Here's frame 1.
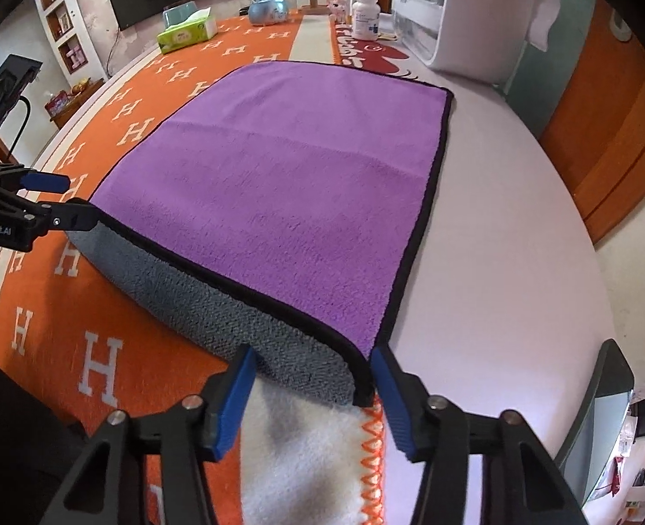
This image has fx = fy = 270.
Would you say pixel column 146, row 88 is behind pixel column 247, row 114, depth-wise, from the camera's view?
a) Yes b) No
a) Yes
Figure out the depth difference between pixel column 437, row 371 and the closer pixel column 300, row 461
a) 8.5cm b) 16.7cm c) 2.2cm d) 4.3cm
c) 2.2cm
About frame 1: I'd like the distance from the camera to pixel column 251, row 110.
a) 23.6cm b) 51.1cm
a) 23.6cm
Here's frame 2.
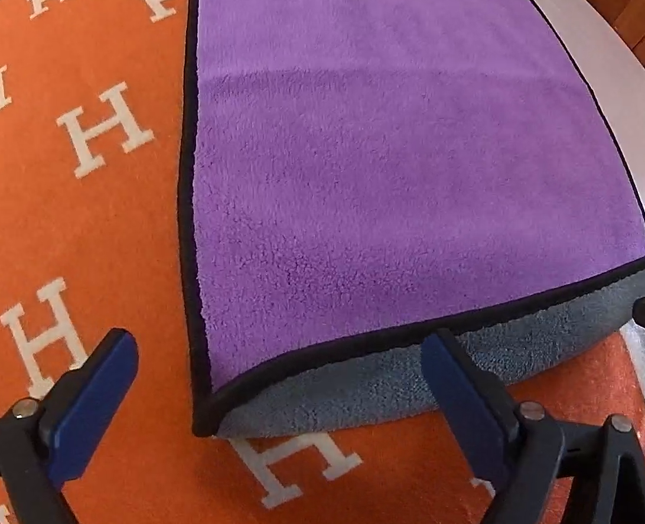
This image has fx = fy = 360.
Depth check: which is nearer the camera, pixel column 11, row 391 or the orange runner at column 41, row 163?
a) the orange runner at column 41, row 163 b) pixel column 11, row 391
b) pixel column 11, row 391
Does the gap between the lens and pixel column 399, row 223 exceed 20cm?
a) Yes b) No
b) No
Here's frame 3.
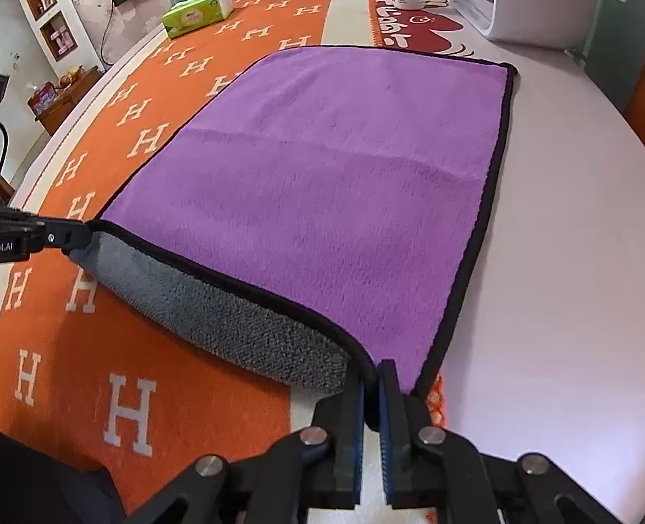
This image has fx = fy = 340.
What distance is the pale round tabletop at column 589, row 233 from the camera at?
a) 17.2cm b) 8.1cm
a) 17.2cm
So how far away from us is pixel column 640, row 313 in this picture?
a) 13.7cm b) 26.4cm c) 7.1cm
a) 13.7cm
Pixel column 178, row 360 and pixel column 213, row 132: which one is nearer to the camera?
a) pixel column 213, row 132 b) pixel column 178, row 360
b) pixel column 178, row 360
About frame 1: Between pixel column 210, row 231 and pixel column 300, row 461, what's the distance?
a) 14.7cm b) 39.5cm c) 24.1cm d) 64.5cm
a) 14.7cm
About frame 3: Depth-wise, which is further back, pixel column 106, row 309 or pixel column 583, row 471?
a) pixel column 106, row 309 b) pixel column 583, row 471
a) pixel column 106, row 309
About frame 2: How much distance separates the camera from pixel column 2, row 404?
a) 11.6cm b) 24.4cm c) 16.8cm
a) 11.6cm
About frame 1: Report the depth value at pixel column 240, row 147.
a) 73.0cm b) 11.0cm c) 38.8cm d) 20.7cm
d) 20.7cm
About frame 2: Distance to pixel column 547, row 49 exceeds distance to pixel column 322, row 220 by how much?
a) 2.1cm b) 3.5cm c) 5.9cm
c) 5.9cm
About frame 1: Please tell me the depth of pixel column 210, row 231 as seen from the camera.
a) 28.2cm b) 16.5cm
b) 16.5cm
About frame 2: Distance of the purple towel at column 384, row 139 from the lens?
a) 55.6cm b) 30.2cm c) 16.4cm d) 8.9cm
c) 16.4cm
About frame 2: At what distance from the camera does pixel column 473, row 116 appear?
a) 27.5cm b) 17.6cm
b) 17.6cm
